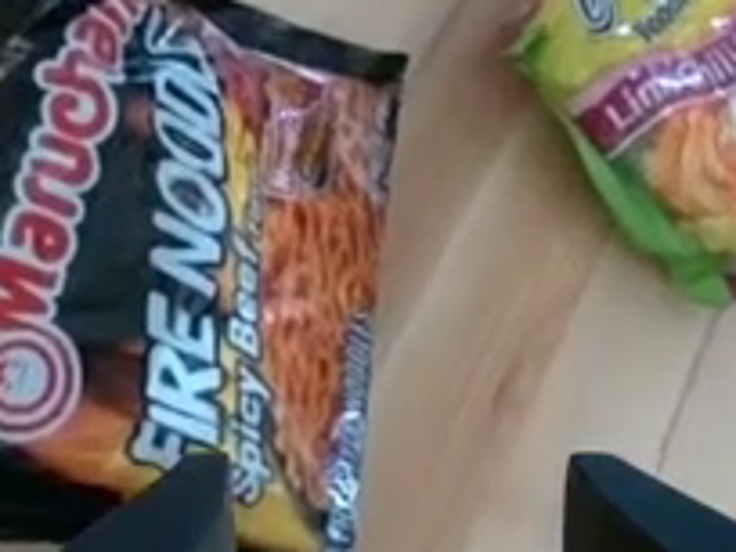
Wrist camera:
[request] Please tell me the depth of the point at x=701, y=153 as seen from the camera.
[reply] 34 cm.
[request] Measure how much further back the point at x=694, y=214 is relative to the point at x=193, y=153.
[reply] 10 cm.
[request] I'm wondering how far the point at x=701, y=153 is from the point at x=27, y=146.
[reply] 20 cm.
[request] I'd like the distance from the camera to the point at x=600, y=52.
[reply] 34 cm.
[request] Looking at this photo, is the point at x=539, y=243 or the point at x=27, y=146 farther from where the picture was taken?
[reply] The point at x=539, y=243.
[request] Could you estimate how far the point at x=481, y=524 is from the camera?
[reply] 31 cm.
